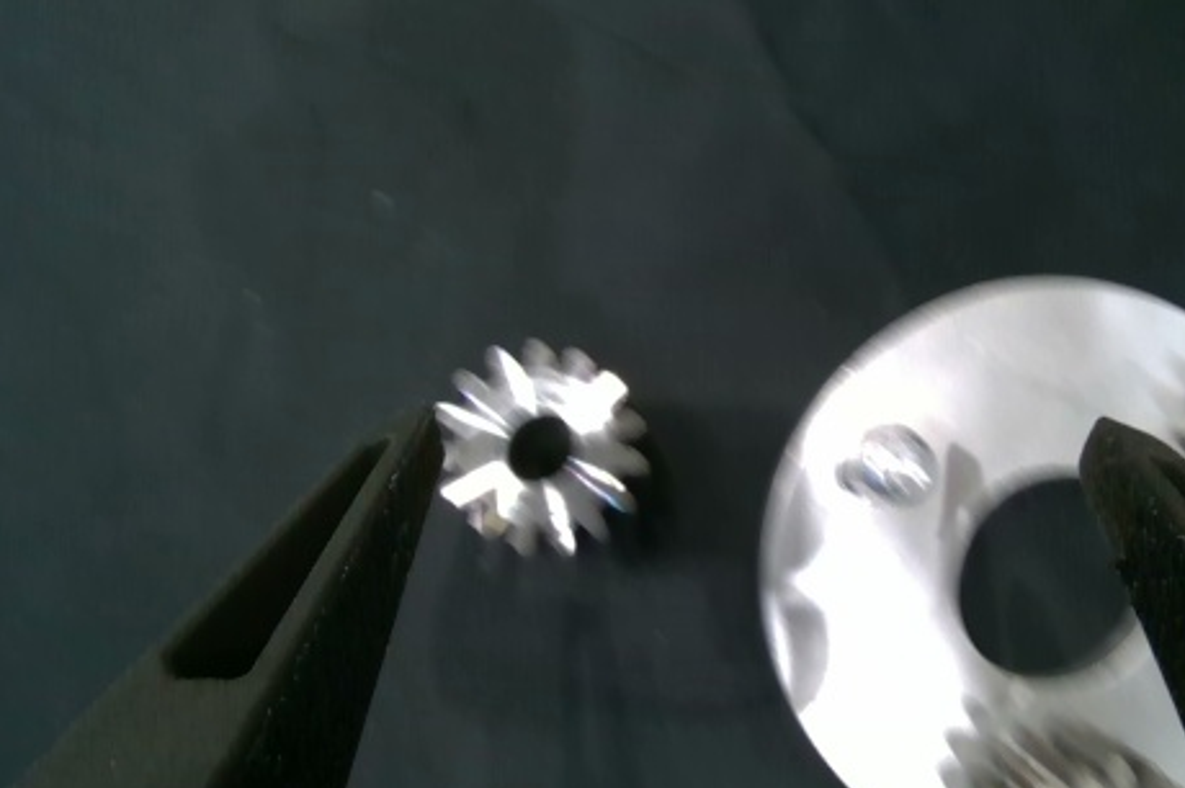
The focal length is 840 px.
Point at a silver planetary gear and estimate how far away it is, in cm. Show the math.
Pixel: (542, 426)
Opposite edges: (535, 340), (548, 541)
Span in pixels = sqrt((548 - 535)^2 + (541 - 340)^2) = 201 px
Real span: about 4.2 cm
Depth = focal length * real span / span in pixels = 840 * 4.2 / 201 = 17.6 cm
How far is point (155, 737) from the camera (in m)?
0.07
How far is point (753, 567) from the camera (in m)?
0.20
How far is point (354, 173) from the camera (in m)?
0.19
